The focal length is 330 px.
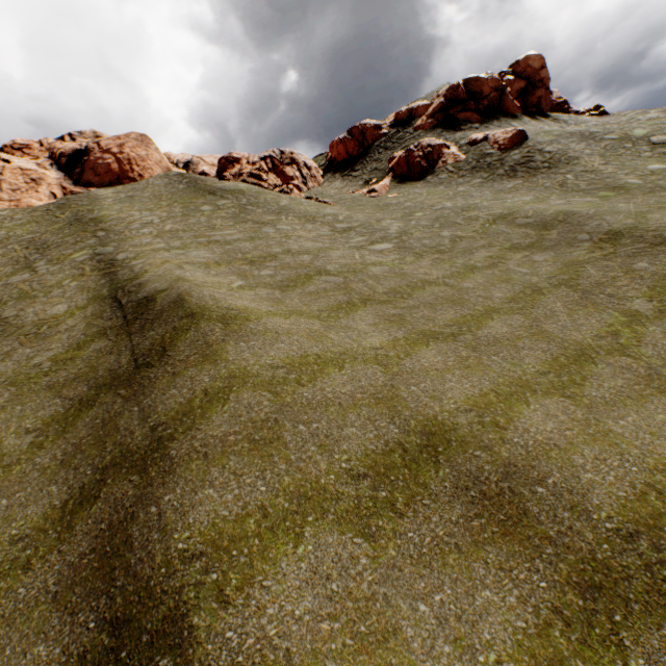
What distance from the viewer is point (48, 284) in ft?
51.7

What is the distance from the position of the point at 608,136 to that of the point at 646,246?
21.5 m

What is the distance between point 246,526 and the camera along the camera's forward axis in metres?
5.55

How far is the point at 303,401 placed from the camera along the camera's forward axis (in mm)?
7699

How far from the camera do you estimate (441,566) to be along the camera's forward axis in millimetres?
5461

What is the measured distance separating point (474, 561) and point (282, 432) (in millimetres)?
4061

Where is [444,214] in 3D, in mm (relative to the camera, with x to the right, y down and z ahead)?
(7627, -8053, 22703)

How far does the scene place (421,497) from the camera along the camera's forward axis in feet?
20.9

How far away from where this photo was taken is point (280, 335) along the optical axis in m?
9.88

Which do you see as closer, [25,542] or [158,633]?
[158,633]

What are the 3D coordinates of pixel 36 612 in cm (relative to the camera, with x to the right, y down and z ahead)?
(-486, 459, 546)

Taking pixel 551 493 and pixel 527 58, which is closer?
pixel 551 493

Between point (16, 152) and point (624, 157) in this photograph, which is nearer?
point (624, 157)

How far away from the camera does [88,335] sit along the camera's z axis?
11875 mm

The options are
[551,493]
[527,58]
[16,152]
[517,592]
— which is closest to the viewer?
[517,592]

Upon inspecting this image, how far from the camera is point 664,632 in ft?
15.2

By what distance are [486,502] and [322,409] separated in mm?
3683

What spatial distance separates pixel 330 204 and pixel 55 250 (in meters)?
20.2

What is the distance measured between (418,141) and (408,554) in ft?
134

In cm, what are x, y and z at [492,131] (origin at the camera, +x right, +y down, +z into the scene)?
(1610, -2029, 3356)

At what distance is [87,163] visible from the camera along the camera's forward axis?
33656 mm

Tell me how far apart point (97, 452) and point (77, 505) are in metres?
1.20

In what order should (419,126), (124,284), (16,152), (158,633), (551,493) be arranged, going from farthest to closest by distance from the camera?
(16,152) > (419,126) > (124,284) > (551,493) > (158,633)
